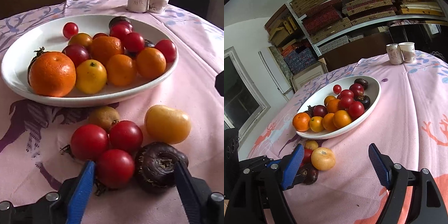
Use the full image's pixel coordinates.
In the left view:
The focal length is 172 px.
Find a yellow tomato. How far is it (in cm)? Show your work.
Pixel: (168, 124)
Edge pixels: (144, 118), (190, 132)
Apparent size = sqrt((190 - 144)^2 + (132 - 118)^2) = 48 px
True size: about 4.2 cm
Depth = focal length * true size / apparent size = 172 * 4.2 / 48 = 15.0 cm
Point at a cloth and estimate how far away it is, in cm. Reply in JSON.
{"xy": [206, 55], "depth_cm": 30.2}
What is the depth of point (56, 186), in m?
0.125
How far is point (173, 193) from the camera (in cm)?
13.2
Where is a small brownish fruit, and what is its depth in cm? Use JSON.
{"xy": [104, 118], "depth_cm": 14.9}
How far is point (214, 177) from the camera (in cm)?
14.4
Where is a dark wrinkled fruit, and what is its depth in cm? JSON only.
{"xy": [158, 167], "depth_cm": 12.6}
